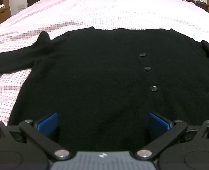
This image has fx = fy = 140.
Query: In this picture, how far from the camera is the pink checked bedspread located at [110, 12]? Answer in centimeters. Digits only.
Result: 51.7
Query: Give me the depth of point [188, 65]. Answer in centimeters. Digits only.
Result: 26.6
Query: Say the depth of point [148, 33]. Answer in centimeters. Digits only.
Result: 37.8
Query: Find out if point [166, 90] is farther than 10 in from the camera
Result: No
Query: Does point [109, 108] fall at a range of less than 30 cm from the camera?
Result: Yes
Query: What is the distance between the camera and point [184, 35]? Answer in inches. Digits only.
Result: 14.8
